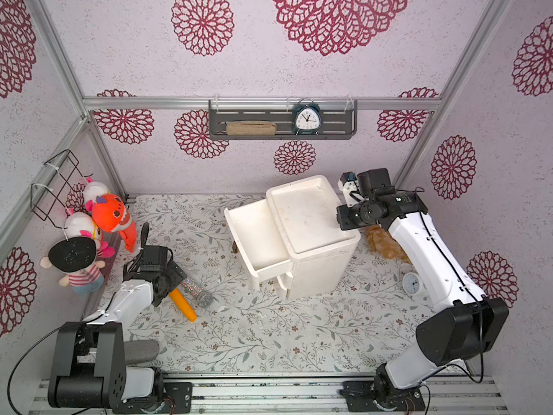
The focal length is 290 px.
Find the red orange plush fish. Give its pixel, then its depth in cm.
(110, 214), 91.1 cm
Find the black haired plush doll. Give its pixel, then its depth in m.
(75, 256), 0.777 m
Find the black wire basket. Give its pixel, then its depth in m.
(50, 200), 0.773 m
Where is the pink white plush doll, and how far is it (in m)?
(82, 224), 0.874 m
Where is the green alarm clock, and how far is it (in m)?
(307, 118), 0.915 m
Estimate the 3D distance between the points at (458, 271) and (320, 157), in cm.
76.8
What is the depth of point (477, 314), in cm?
47.8
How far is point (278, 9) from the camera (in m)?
0.764
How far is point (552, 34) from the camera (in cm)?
63.3
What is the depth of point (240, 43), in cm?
82.6
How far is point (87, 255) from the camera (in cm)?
79.8
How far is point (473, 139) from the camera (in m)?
0.860
